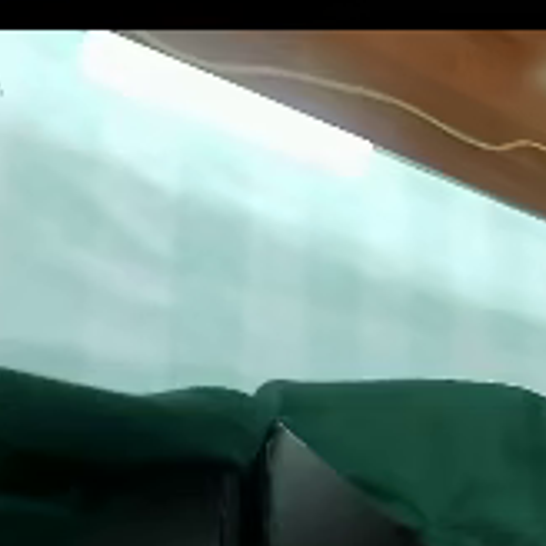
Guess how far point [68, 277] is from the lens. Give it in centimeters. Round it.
I'd estimate 31 centimeters.
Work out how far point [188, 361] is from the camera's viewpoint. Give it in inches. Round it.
Roughly 14 inches from the viewpoint.
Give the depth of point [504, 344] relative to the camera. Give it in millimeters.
Depth: 493 millimeters.
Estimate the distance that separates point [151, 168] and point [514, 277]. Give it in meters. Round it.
~0.27 meters
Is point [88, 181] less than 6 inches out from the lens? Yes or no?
no
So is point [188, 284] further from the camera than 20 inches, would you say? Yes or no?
no
